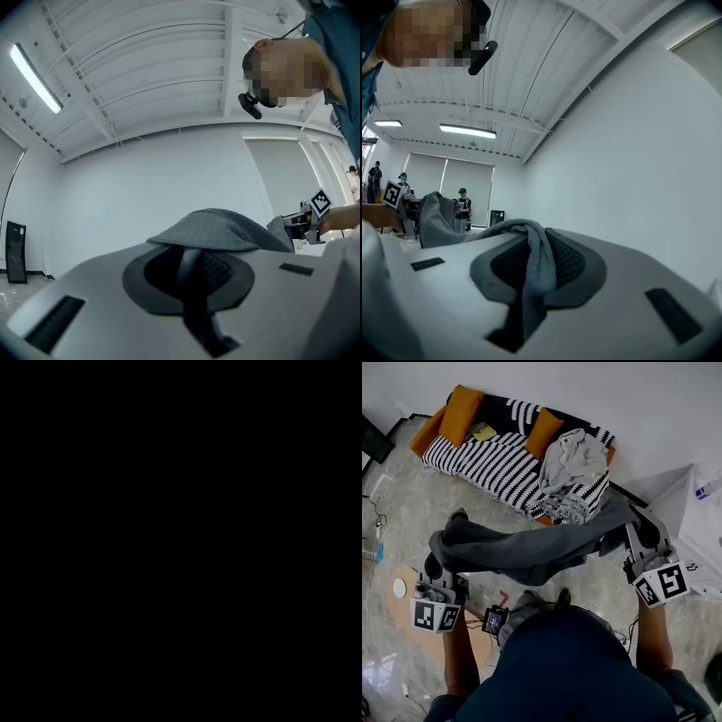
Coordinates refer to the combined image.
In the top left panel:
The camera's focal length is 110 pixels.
the depth at the spot at pixel (182, 114)?
Options: 152 centimetres | 282 centimetres
Answer: 152 centimetres
the depth at the spot at pixel (139, 98)?
Options: 123 centimetres | 51 centimetres | 79 centimetres
Answer: 123 centimetres
the depth at the spot at pixel (116, 170)?
Options: 100 centimetres | 65 centimetres | 153 centimetres | 234 centimetres
Answer: 153 centimetres
the depth at the spot at pixel (146, 93)?
Options: 30 centimetres | 120 centimetres | 60 centimetres
Answer: 120 centimetres
